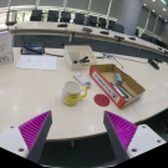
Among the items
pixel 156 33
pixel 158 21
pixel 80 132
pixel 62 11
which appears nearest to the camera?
pixel 80 132

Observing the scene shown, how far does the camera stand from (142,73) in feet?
3.130

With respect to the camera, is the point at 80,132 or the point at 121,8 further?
the point at 121,8

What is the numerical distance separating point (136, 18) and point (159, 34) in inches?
240.26

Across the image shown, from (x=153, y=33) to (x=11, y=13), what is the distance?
1014.6cm

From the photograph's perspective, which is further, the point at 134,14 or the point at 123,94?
the point at 134,14

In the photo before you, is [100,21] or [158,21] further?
[158,21]

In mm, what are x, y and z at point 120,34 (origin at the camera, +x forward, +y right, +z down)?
(2687, 1027, -1358)

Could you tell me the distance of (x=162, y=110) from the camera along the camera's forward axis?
589 millimetres

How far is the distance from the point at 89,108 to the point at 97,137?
3.157ft

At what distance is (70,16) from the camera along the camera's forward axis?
171.21 inches

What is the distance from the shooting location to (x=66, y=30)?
1796mm

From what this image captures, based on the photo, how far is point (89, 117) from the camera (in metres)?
0.471

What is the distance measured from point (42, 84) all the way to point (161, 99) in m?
0.855

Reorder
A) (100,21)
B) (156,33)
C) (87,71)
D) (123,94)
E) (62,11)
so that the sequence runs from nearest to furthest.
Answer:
1. (123,94)
2. (87,71)
3. (62,11)
4. (100,21)
5. (156,33)

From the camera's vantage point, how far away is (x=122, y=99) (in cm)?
52.4

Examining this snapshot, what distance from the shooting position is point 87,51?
0.844 meters

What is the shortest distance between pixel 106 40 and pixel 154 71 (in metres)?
1.338

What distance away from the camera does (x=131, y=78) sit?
0.704m

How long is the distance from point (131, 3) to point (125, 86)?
453.1 centimetres

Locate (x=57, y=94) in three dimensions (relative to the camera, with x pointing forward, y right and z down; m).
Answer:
(0.545, -0.133, 0.053)

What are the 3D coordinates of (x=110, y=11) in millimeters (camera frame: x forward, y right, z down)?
(5279, 1622, -4215)

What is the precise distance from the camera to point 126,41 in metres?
2.249
